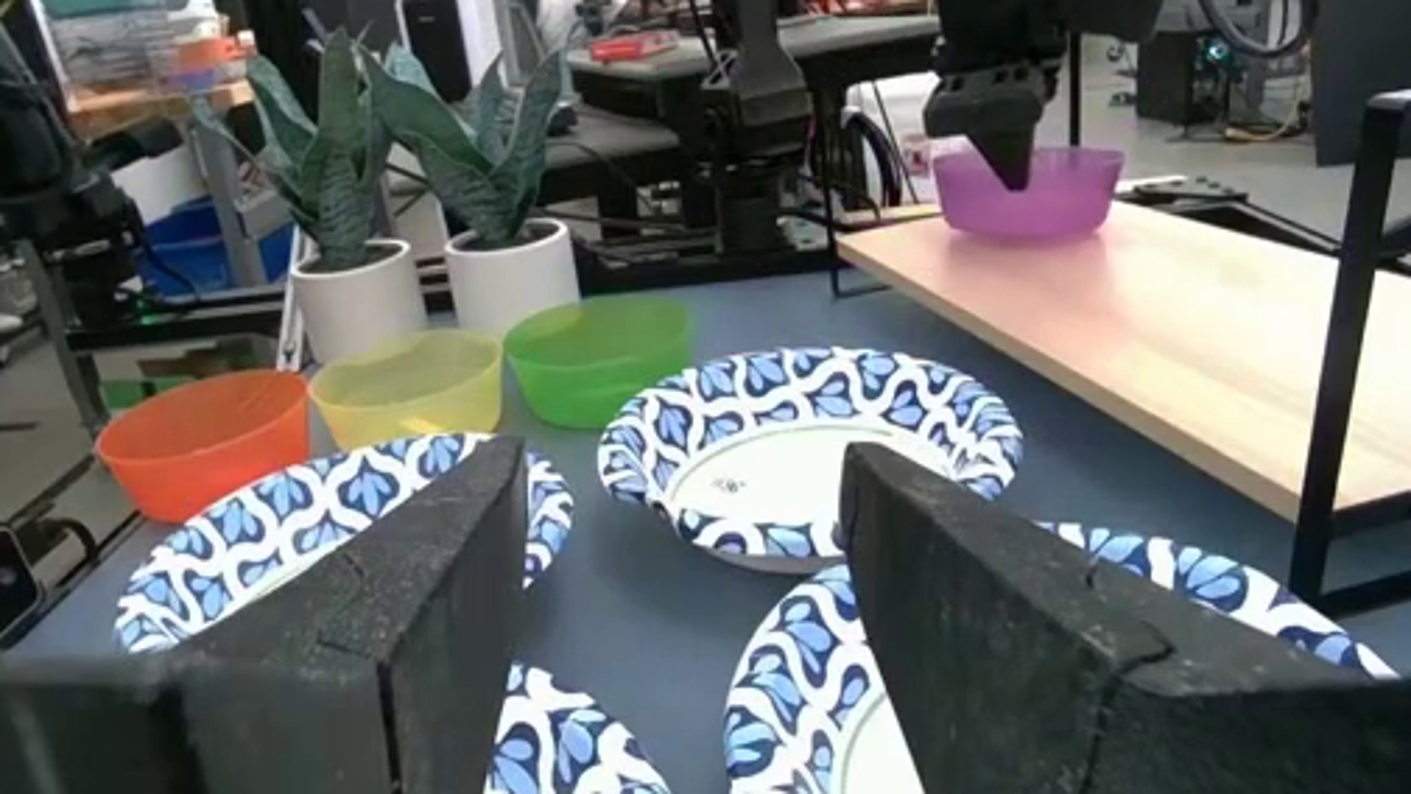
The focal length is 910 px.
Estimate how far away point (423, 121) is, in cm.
62.4
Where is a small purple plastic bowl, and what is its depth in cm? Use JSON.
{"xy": [1054, 211], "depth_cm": 57.4}
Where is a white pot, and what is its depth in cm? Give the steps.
Pixel: (515, 280)
Opposite edges: (451, 290), (575, 269)
Apparent size = √((575 - 451)² + (290 - 269)²) = 126 px
Real size ≈ 9.3 cm
Depth = focal length × real size / apparent size = 910 × 9.3 / 126 = 67.2 cm
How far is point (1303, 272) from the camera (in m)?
0.483
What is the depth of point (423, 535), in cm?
8.0
